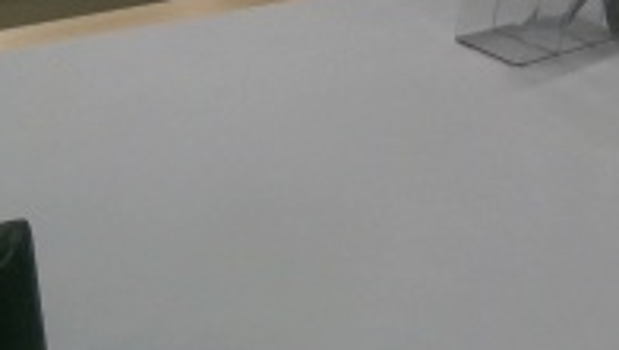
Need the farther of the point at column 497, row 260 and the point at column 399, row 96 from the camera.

the point at column 399, row 96

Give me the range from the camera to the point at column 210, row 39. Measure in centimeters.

roughly 46.5cm

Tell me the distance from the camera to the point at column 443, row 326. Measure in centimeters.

roughly 24.4cm

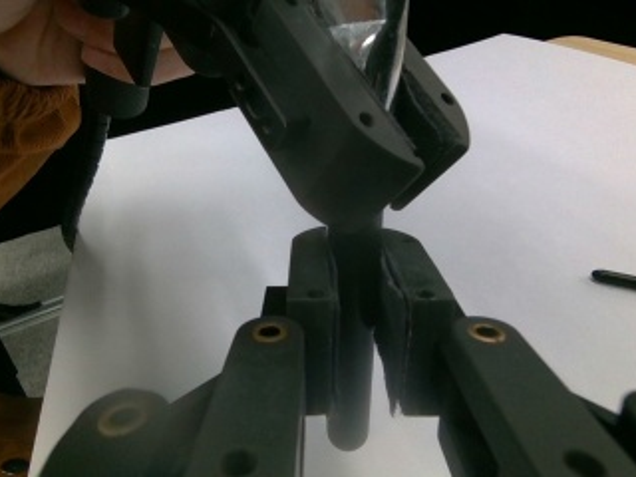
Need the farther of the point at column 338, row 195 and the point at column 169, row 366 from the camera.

the point at column 169, row 366

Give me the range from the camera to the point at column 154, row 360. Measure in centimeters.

roughly 21.3cm

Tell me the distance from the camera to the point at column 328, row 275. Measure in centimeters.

roughly 8.0cm

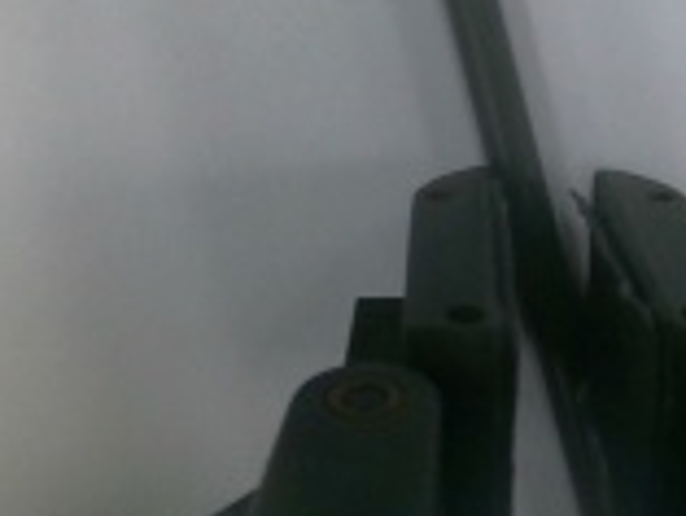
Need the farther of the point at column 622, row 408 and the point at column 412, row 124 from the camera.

the point at column 412, row 124

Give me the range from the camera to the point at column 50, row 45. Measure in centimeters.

roughly 11.2cm

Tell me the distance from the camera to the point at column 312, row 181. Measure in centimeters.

roughly 11.1cm

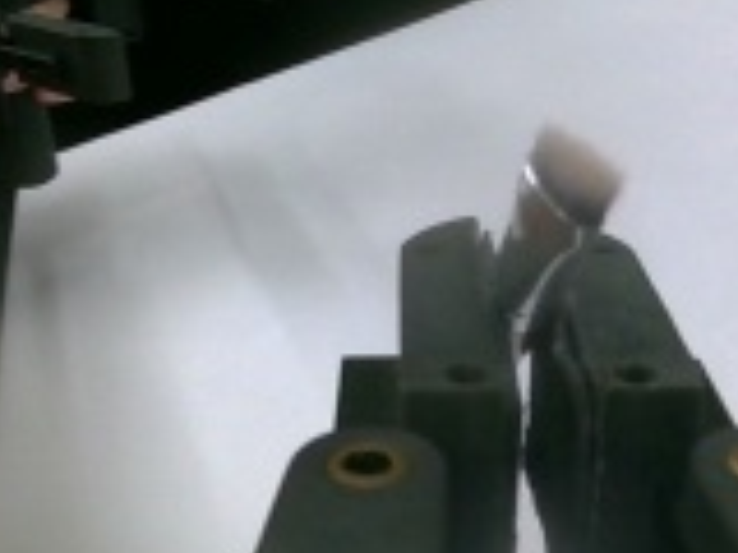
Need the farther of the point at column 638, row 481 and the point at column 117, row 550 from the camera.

the point at column 117, row 550

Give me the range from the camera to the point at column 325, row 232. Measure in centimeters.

roughly 41.8cm

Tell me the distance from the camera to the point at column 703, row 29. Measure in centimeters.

roughly 45.9cm

